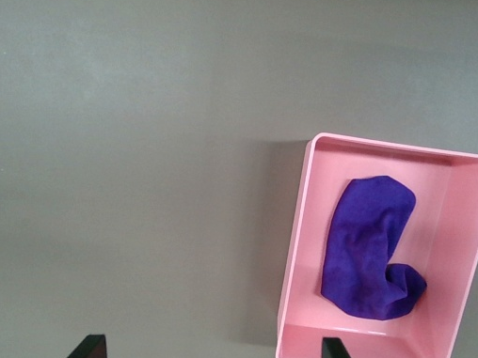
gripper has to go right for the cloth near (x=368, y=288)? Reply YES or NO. YES.
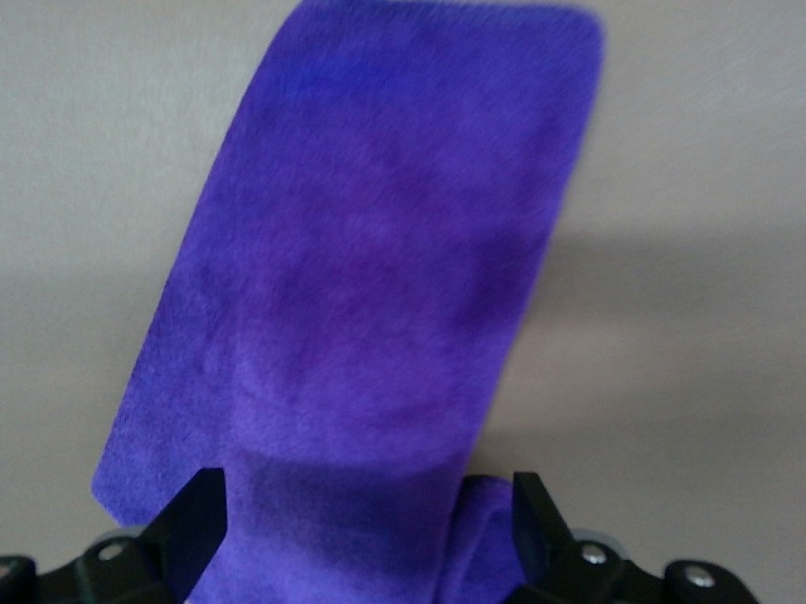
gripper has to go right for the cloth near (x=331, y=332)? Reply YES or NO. NO.
